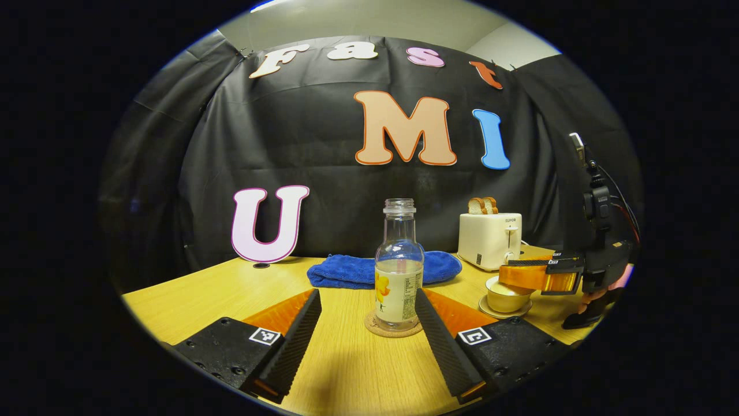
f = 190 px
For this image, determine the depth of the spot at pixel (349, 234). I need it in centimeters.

61.5 centimeters

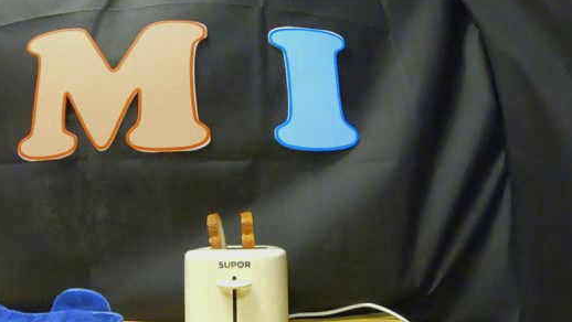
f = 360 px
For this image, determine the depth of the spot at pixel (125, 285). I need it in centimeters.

57.3 centimeters

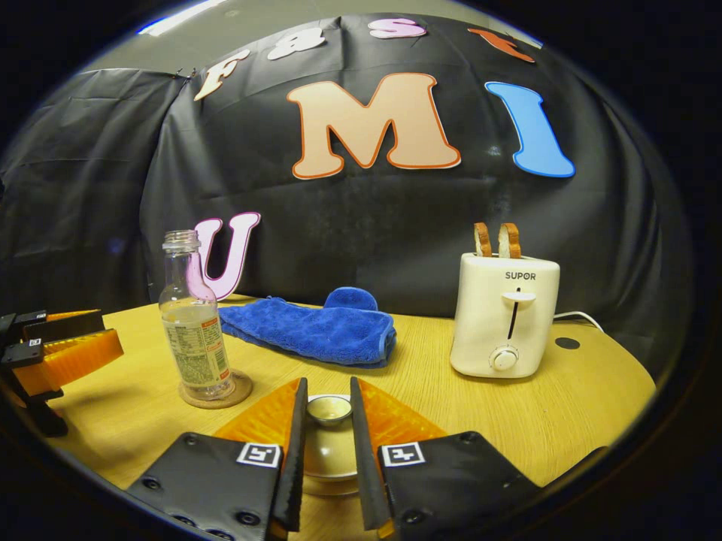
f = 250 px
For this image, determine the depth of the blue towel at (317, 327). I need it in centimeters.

36.9 centimeters

